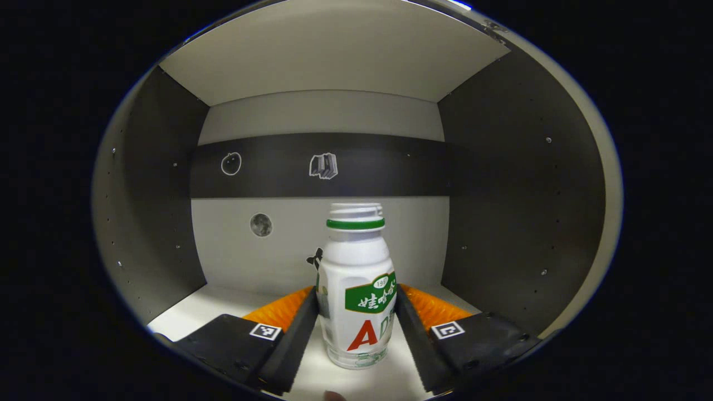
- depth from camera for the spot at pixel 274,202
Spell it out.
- ten inches
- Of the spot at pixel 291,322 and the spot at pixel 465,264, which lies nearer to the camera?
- the spot at pixel 291,322
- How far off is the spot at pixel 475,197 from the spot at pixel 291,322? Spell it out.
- ten inches
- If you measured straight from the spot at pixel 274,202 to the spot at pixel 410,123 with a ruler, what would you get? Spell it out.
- eleven inches
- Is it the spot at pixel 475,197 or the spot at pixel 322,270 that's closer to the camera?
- the spot at pixel 322,270
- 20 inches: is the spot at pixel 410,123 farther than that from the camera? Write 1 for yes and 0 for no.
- 0
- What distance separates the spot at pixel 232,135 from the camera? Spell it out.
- ten inches
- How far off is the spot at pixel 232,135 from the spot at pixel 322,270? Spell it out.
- twelve inches
